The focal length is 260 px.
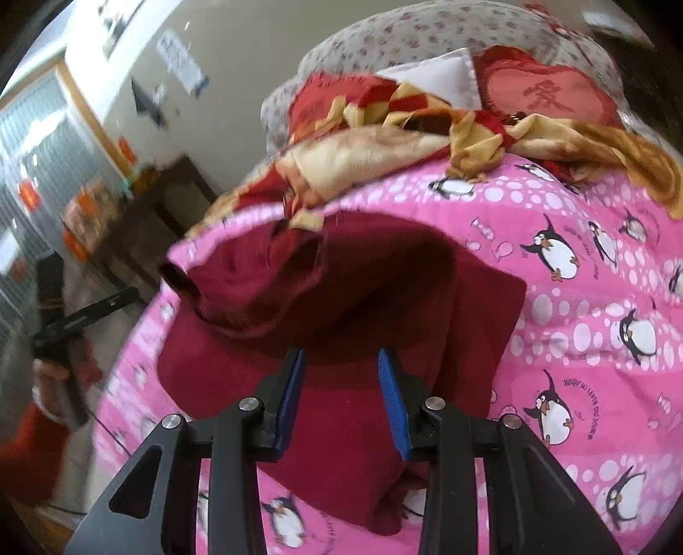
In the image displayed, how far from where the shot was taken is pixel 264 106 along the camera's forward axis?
0.813m

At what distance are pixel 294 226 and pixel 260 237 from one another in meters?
0.060

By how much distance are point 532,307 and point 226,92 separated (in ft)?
5.228

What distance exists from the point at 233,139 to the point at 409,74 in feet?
3.928

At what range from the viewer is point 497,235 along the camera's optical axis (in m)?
0.192

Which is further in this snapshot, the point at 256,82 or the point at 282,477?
the point at 256,82

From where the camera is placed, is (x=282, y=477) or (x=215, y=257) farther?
(x=215, y=257)

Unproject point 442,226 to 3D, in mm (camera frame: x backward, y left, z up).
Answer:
(-217, -88, 53)

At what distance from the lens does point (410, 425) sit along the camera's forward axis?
68 millimetres

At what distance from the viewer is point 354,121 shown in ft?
1.309

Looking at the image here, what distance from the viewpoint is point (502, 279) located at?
152mm

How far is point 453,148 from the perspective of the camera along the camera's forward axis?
263 mm

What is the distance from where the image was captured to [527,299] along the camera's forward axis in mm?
165

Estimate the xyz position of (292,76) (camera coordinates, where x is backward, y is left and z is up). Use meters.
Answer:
(-0.927, 0.235, 0.992)

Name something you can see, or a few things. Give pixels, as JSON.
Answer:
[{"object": "quilt", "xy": [598, 299]}, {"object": "red cushion", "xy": [550, 94]}]

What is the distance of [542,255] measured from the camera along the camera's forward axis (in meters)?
0.164

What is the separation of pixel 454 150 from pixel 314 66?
2.423 feet

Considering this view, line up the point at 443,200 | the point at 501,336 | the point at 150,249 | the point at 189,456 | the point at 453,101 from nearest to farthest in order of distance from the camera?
the point at 189,456 → the point at 501,336 → the point at 443,200 → the point at 453,101 → the point at 150,249
